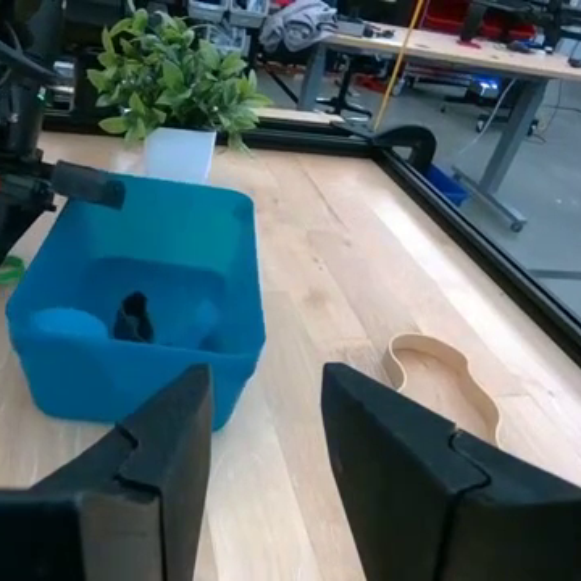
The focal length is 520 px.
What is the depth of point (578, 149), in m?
4.137
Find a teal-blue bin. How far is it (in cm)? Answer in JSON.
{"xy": [170, 249], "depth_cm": 41.5}
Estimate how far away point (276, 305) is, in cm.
39.9
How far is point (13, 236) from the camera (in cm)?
35.1
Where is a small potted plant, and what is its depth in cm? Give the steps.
Location: (181, 87)
Edge pixels: (110, 31), (215, 136)
Size in pixels = √((215 − 110)² + (136 − 31)²) = 148 px
Actual size ≈ 13.2 cm
Depth = focal length × actual size ÷ size in pixels = 520 × 13.2 ÷ 148 = 46.4 cm
